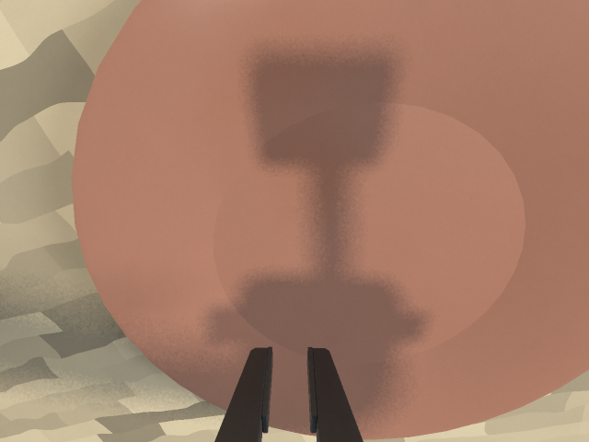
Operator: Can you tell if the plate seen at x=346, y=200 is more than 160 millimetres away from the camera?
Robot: nope
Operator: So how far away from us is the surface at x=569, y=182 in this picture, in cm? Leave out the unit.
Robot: 9.4
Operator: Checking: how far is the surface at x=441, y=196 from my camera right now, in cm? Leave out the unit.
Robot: 10.3
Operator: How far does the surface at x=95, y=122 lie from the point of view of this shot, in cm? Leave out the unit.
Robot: 8.5
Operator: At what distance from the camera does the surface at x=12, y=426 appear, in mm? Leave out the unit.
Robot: 200
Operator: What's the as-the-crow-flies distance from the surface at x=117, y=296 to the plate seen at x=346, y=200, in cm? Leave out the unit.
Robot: 10.2
